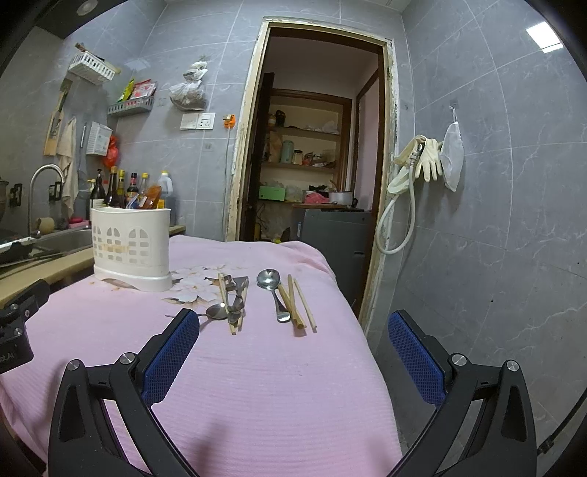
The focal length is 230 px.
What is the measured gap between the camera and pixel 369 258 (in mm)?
1121

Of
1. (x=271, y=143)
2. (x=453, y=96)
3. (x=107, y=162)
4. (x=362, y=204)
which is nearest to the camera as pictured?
(x=453, y=96)

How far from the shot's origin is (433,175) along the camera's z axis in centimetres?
69.3

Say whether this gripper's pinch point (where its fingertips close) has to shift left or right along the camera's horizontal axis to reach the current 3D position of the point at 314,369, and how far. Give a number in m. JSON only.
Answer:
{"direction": "right", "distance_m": 0.022}

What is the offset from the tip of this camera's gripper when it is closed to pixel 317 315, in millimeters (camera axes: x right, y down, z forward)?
(36, 64, 179)

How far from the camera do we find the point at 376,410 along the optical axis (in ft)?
0.48

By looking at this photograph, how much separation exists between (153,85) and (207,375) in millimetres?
1314

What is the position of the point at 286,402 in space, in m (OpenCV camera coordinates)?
(-0.004, 0.130, 0.154)

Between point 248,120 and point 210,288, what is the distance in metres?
0.86

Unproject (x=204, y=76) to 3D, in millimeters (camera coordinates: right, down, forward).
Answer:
(-439, -849, 838)

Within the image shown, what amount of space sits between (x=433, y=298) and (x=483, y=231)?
0.35 m

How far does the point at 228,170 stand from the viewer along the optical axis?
0.95 m

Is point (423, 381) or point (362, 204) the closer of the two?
point (423, 381)

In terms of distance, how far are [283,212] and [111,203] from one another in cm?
174.1

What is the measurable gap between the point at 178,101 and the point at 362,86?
5.740 ft

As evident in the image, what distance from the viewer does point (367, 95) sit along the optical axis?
164.8 cm

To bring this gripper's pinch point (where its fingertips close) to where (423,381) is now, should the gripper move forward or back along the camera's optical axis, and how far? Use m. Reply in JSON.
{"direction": "back", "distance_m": 0.063}

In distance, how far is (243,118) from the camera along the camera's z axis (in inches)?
35.84

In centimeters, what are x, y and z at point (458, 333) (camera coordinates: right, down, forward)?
(55.8, 29.5, 55.8)

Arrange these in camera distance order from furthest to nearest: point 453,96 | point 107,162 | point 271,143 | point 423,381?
point 271,143 > point 107,162 > point 453,96 > point 423,381

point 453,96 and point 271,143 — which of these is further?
point 271,143

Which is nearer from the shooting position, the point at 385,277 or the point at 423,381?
the point at 423,381

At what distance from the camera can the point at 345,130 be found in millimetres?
2071

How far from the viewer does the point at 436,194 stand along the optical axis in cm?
77.1

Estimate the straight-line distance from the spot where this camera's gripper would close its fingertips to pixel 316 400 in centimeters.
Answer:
10.3

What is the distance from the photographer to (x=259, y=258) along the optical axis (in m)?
0.58

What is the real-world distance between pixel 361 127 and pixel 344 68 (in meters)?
0.67
